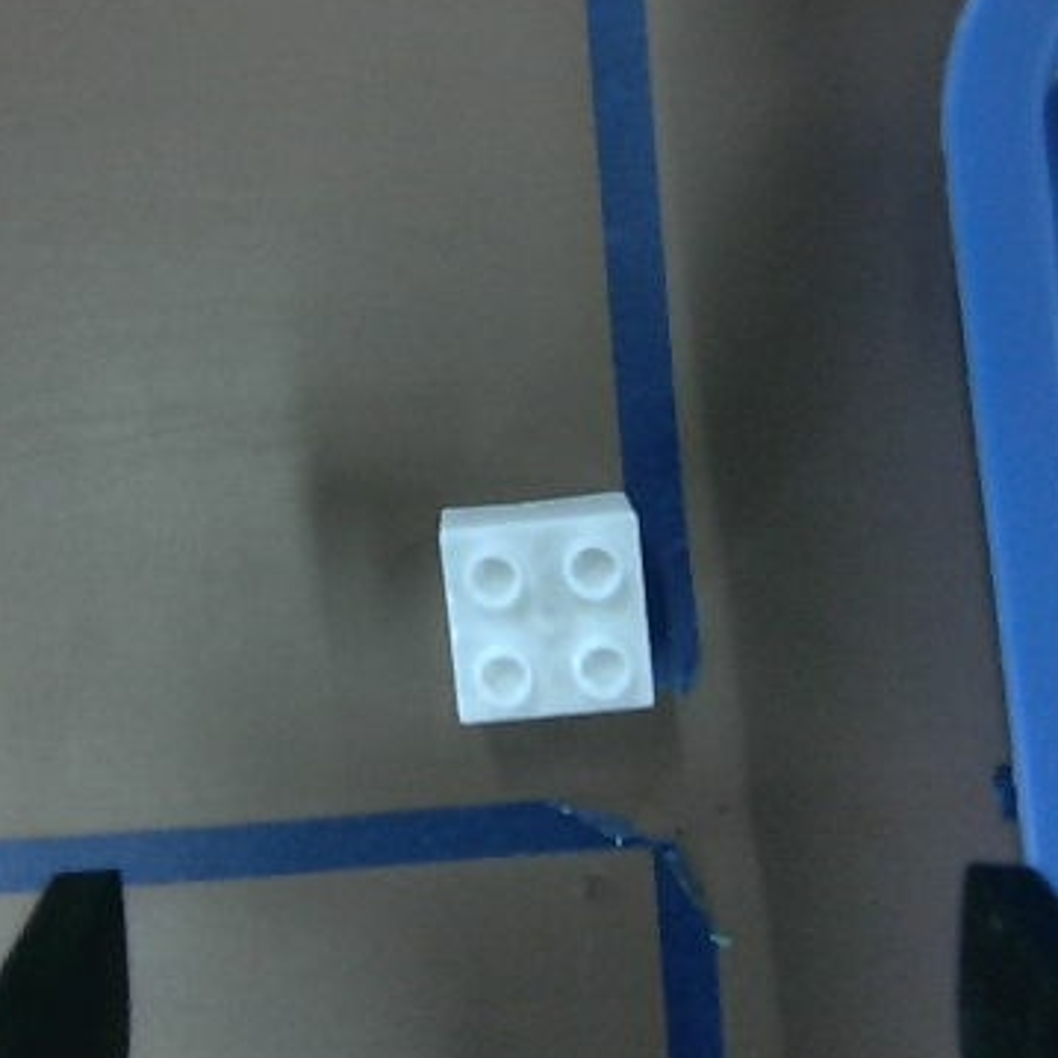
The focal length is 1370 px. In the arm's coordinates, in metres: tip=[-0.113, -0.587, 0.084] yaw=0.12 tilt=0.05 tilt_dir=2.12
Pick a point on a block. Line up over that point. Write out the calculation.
Block: at (543, 590)
Going straight down, the gripper lands at: (532, 725)
Offset right in the image ~ 0.003 m
Offset up in the image ~ 0.022 m
Image right, in the arm's axes = (cos(yaw), sin(yaw)) = (cos(0.12), sin(0.12)) = (0.993, 0.120)
Image up, in the arm's axes = (-sin(yaw), cos(yaw)) = (-0.120, 0.993)
Move = offset right * image right + offset up * image up = 0.003 * (0.993, 0.120) + 0.022 * (-0.120, 0.993) = (0.000, 0.022) m
New position = tip + move = (-0.113, -0.587) + (0.000, 0.022) = (-0.113, -0.565) m
Length of the move = sqrt(0.000**2 + 0.022**2) = 0.022 m
Lined up before the move (within 0.02 m)? 0.022 >= 0.02, so no
